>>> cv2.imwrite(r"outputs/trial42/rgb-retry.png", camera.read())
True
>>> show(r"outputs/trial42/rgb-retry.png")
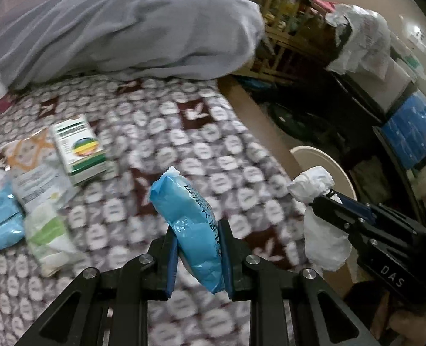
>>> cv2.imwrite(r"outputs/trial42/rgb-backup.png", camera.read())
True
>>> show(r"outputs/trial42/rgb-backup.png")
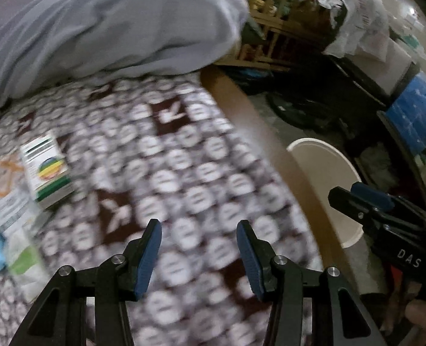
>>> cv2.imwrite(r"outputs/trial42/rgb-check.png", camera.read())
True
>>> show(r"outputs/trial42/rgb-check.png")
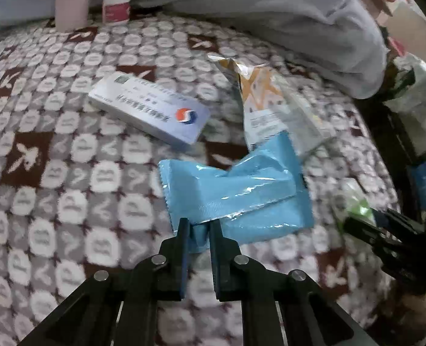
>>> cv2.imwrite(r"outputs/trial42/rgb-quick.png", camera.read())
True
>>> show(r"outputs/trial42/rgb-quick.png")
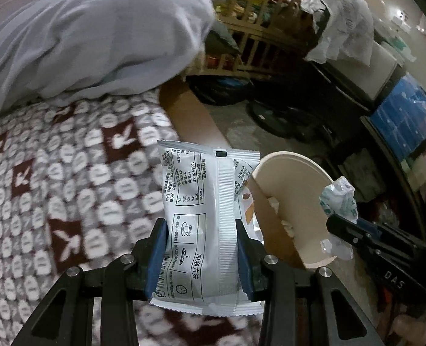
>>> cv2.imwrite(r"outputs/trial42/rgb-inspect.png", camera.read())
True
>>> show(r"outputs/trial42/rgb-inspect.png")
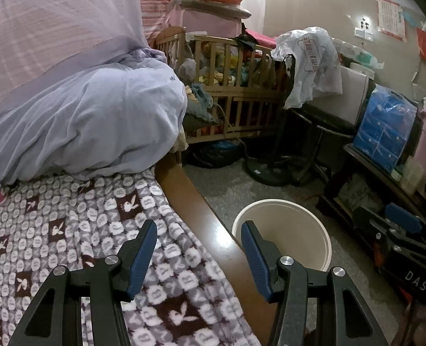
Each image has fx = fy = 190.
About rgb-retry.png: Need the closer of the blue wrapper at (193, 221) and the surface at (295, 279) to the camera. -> The surface at (295, 279).
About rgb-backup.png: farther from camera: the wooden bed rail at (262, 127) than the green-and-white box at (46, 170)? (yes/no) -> Yes.
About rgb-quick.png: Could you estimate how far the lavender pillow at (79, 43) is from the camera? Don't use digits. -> One hundred forty-seven millimetres.
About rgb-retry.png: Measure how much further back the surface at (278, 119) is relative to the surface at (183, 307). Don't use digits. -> Nine hundred seventy-six millimetres.
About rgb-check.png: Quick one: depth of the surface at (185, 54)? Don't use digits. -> Two hundred twenty-three millimetres.
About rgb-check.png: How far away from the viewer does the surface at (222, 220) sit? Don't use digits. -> One hundred twenty-seven millimetres.
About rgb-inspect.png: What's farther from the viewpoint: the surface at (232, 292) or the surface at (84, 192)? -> The surface at (84, 192).
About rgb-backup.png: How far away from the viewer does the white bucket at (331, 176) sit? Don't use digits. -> Four hundred fifty millimetres.
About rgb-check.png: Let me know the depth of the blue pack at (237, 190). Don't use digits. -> One hundred thirty-five millimetres.
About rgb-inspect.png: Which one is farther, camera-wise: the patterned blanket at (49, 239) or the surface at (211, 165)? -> The surface at (211, 165).
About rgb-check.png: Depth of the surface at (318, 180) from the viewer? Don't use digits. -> One hundred ninety-two millimetres.
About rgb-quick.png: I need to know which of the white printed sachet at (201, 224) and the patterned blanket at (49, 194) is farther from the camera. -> The patterned blanket.
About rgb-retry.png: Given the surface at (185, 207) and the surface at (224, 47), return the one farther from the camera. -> The surface at (224, 47).
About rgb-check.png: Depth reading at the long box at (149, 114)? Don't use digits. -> One hundred forty-three millimetres.
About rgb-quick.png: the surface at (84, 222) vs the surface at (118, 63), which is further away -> The surface at (118, 63).
